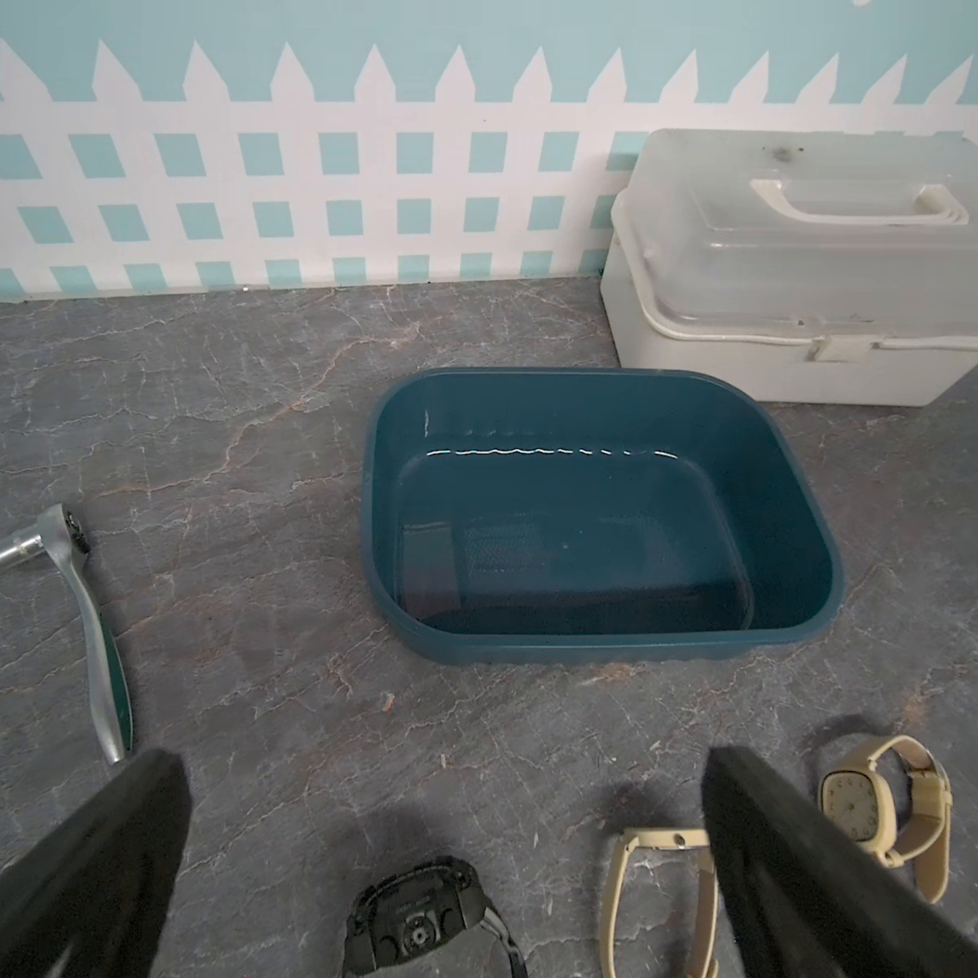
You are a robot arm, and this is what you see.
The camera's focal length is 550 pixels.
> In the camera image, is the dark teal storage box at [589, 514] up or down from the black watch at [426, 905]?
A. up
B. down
A. up
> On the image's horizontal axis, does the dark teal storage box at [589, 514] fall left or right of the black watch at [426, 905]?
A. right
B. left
A. right
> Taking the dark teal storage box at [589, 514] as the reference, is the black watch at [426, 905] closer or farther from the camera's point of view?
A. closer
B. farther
A. closer
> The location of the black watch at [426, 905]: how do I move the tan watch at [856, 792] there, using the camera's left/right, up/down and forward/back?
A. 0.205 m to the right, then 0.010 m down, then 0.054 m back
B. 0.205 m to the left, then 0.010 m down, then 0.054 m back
B. 0.205 m to the left, then 0.010 m down, then 0.054 m back
